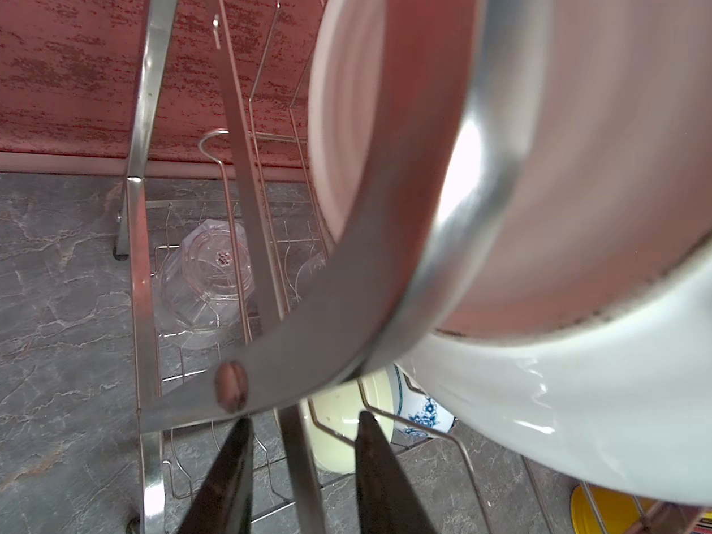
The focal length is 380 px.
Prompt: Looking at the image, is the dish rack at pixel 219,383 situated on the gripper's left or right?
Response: Hmm, left.

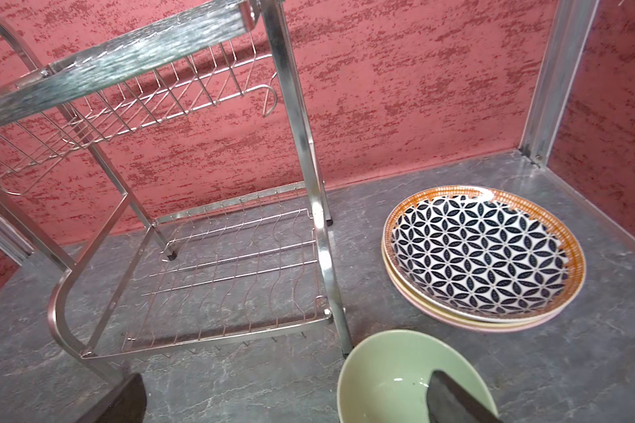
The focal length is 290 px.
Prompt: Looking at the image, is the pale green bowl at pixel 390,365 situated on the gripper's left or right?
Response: Hmm, right.

